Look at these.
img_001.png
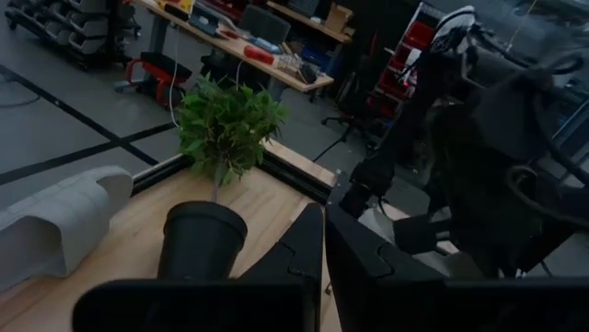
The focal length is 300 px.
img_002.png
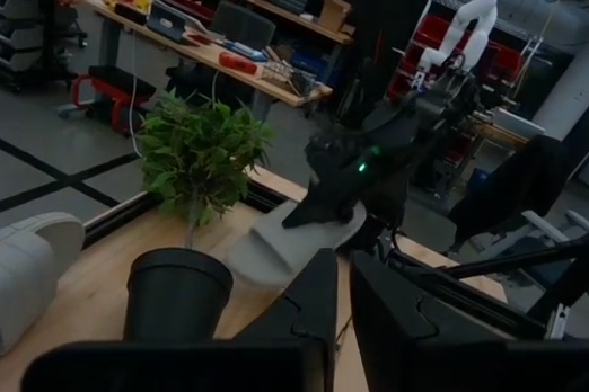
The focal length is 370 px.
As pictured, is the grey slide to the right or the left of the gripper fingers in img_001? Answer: left
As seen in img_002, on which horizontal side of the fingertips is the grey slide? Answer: left
